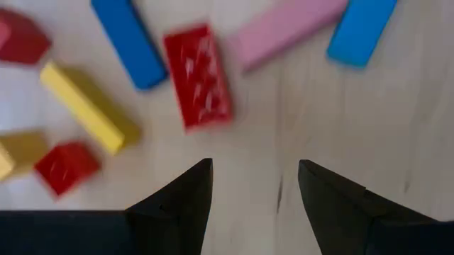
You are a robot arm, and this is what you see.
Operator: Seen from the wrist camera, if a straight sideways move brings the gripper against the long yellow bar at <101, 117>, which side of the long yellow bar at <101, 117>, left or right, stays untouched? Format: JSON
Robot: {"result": "left"}
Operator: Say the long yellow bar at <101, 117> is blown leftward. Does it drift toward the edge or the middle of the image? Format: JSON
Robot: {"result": "the edge"}
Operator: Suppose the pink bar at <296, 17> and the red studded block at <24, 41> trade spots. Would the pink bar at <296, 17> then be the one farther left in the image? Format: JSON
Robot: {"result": "yes"}
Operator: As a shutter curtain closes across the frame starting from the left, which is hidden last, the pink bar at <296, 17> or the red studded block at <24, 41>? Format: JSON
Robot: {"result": "the pink bar"}
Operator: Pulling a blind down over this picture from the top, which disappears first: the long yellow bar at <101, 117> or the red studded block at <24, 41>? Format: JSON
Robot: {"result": "the red studded block"}
